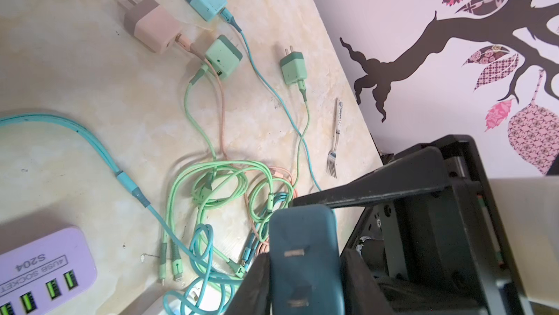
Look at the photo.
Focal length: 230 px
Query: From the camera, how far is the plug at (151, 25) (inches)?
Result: about 10.4 in
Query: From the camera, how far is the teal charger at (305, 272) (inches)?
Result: about 3.3 in
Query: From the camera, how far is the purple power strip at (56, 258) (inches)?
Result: about 7.0 in
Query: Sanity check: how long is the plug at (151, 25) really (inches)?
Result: about 2.9 in
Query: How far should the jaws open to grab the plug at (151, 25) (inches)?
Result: about 1.8 in
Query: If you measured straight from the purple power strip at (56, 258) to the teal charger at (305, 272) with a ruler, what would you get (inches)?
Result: about 8.4 in
